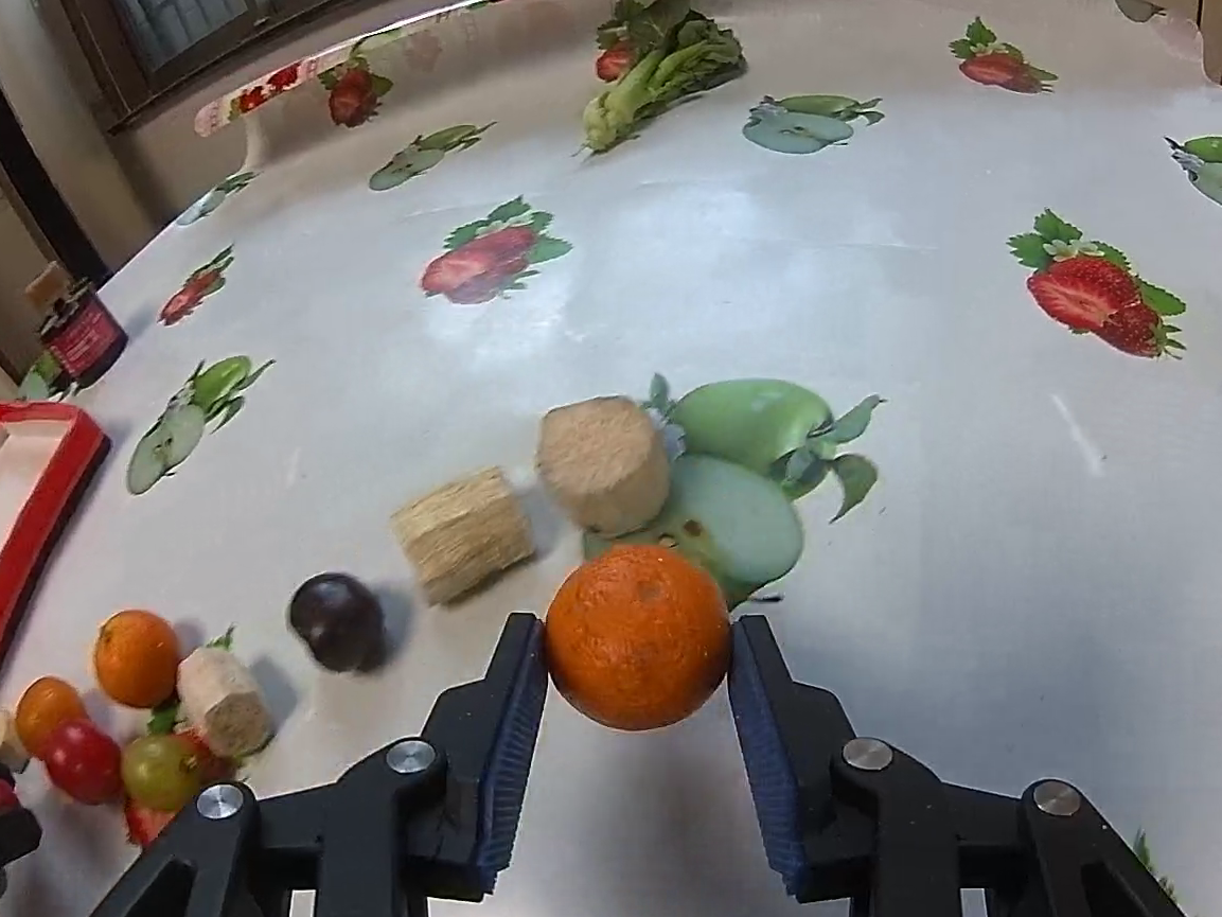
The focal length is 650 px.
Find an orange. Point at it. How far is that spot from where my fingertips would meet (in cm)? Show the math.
Where the fingertips would meet: at (638, 645), depth ≈ 12.9 cm
Orange: at (636, 627), depth ≈ 10.9 cm
Forward = object depth − fingertip depth = 10.9 − 12.9 = -2.0 cm
Right of the fingertips ≈ 0.0 cm
Down from the fingertips ≈ -0.9 cm
Distance = √(forward² + right² + down²) = √((-2.0)² + 0.0² + (-0.9)²) = 2.2 cm
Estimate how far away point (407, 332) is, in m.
0.27
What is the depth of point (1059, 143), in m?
0.27
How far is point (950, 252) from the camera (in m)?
0.23
